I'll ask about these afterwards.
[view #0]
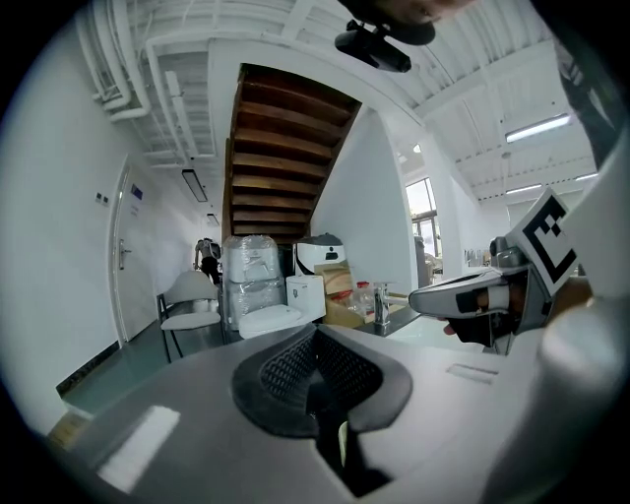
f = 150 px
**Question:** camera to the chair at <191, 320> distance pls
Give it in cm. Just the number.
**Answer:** 86

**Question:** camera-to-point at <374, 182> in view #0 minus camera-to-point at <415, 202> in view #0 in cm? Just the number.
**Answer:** -395

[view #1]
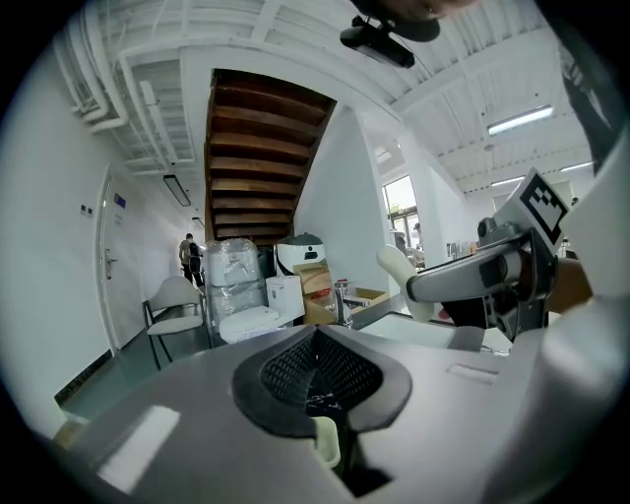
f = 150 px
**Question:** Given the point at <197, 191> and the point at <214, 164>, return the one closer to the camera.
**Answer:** point at <214, 164>

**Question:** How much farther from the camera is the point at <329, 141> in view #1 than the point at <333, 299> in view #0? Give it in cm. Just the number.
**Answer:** 29

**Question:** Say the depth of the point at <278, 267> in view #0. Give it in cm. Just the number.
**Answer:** 146

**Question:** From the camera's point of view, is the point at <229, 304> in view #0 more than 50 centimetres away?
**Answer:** Yep.

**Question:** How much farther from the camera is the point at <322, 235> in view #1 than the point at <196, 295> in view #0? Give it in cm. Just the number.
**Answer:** 77

